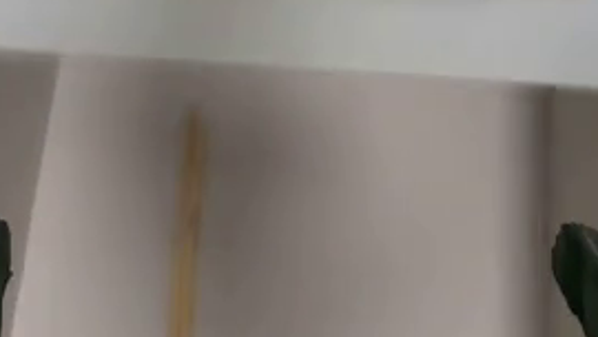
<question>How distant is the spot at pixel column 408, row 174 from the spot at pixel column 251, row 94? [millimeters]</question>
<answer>around 117 millimeters</answer>
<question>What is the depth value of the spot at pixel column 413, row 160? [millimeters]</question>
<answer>around 477 millimeters</answer>
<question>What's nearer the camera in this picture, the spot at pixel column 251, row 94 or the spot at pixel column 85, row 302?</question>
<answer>the spot at pixel column 85, row 302</answer>
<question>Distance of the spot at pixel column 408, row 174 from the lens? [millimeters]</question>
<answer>around 473 millimeters</answer>
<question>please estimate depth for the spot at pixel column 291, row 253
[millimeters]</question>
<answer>around 450 millimeters</answer>
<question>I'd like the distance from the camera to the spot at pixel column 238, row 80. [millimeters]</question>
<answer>around 500 millimeters</answer>
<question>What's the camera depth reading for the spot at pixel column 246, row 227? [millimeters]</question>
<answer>around 456 millimeters</answer>
